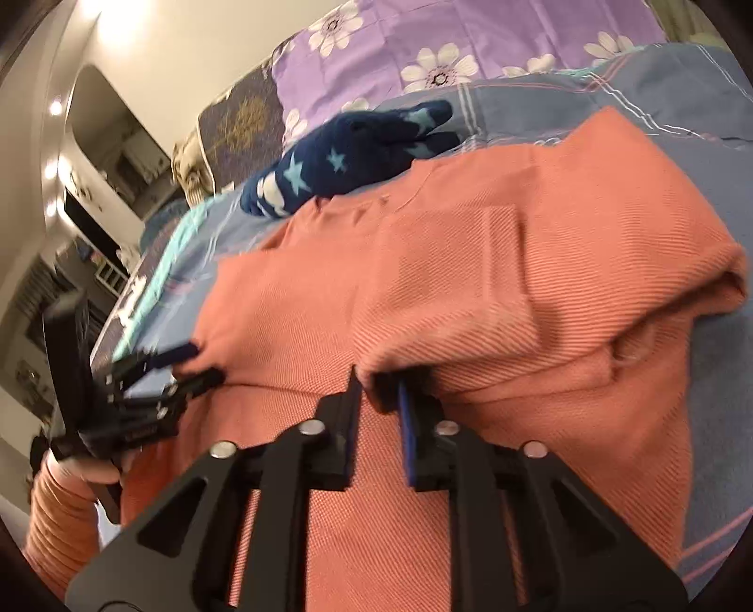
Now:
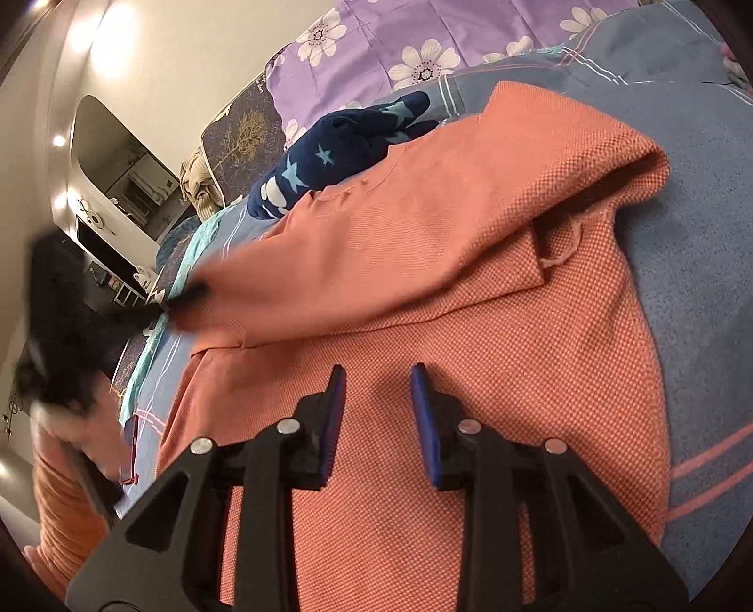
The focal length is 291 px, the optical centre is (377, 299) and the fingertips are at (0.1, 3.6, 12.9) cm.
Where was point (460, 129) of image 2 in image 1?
[501, 153]
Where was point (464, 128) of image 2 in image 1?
[506, 152]
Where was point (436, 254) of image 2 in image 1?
[485, 317]
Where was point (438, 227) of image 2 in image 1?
[485, 281]
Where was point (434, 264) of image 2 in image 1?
[483, 330]
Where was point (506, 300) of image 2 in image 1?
[570, 395]
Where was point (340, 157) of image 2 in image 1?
[354, 165]
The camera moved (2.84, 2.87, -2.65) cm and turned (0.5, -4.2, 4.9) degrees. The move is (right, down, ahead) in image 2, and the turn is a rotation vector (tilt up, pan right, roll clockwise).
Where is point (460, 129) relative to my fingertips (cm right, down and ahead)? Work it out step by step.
Same point in image 1: (501, 153)
Lens distortion: too large to triangulate
Depth by eye ≈ 20.3 cm
Right of the camera ≈ 6.8 cm
Down from the camera ≈ -14.0 cm
From the fingertips = (right, down, depth) − fingertips = (6.8, -14.0, 20.3) − (0.1, 3.6, 12.9) = (6.7, -17.6, 7.4) cm
Would closing now pinch that exact spot? no
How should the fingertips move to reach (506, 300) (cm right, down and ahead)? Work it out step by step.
Same point in image 1: (570, 395)
Lens distortion: too large to triangulate
Depth by eye ≈ 10.7 cm
Right of the camera ≈ 5.1 cm
Down from the camera ≈ 0.1 cm
From the fingertips = (right, down, depth) − fingertips = (5.1, 0.1, 10.7) − (0.1, 3.6, 12.9) = (5.0, -3.5, -2.2) cm
Would closing now pinch that exact spot? no
